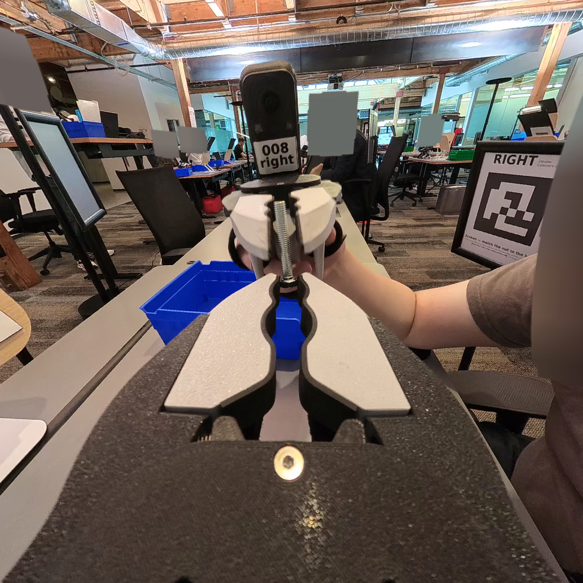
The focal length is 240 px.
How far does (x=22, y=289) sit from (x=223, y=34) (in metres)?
5.435

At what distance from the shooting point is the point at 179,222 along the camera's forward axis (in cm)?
144.0

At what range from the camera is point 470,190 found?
680mm

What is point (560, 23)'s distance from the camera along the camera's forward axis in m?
4.206

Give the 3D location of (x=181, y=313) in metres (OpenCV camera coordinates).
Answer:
(-0.185, 0.037, 0.412)

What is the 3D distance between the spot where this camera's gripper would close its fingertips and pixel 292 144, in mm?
147

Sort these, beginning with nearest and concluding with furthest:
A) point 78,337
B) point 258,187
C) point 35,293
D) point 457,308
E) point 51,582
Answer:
point 51,582, point 258,187, point 457,308, point 78,337, point 35,293

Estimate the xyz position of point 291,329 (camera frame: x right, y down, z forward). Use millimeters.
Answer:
(1, 61, 391)

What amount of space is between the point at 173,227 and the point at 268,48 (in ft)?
17.528

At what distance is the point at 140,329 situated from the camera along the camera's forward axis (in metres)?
0.540

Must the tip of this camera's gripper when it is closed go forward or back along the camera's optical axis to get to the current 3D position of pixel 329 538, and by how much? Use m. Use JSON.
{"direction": "back", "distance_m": 0.104}

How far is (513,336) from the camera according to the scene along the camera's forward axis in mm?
311

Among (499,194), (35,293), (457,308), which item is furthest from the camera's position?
(35,293)

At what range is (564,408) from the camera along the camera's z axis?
0.907 ft

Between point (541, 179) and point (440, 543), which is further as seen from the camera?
point (541, 179)

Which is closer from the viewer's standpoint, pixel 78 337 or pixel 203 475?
pixel 203 475

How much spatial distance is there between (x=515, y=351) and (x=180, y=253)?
1.862 m

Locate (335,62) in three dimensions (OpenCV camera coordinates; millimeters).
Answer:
(880, -4599, 4904)

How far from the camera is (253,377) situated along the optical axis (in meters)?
0.071

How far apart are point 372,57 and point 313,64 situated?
1153 mm

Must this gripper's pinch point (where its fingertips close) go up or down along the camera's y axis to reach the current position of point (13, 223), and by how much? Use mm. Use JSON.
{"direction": "up", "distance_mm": 657}

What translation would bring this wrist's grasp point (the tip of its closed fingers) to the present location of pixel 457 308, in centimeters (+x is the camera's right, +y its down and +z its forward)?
(24.4, 3.3, 21.5)

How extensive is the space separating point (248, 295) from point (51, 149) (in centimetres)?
97.7

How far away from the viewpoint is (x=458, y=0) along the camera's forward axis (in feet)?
13.326

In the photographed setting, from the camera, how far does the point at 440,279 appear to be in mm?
2116

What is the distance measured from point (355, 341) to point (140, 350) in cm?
51.6

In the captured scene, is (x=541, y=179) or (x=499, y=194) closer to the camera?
(x=541, y=179)
